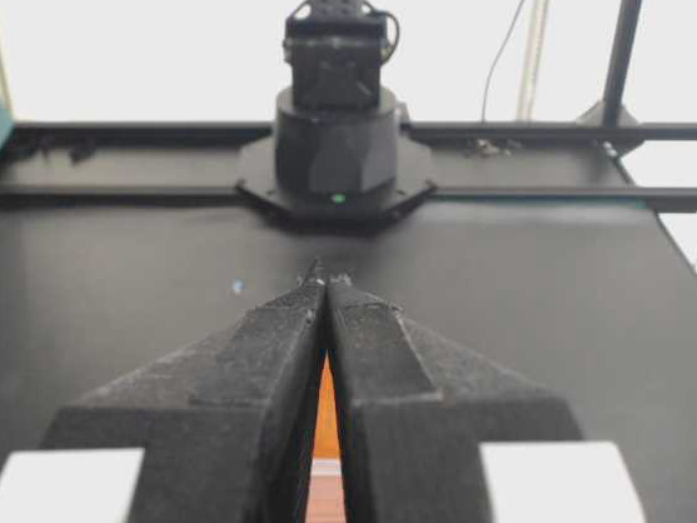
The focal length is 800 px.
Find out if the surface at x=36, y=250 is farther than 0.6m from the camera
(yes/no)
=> yes
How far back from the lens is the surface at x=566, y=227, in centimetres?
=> 78.9cm
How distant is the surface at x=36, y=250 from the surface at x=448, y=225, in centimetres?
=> 39.1cm
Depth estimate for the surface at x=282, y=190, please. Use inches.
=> 31.4in
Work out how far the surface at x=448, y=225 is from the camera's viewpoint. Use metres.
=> 0.786m
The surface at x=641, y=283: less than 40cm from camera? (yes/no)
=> no
